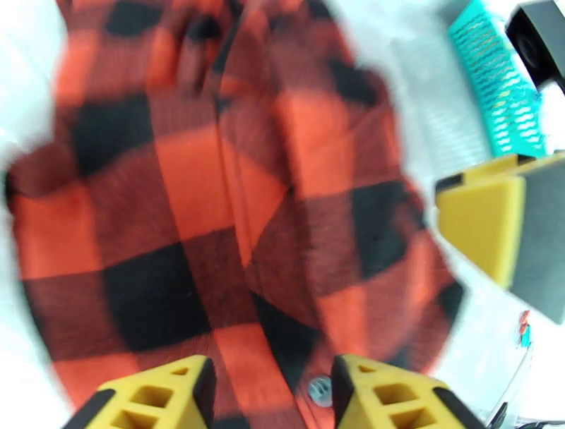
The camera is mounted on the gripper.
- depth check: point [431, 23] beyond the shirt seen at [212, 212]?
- Yes.
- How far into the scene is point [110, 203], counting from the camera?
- 11.4 cm.
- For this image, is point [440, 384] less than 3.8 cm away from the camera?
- No.
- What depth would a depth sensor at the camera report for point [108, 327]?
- 10.4 cm.
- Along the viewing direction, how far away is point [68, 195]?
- 10.7 cm.
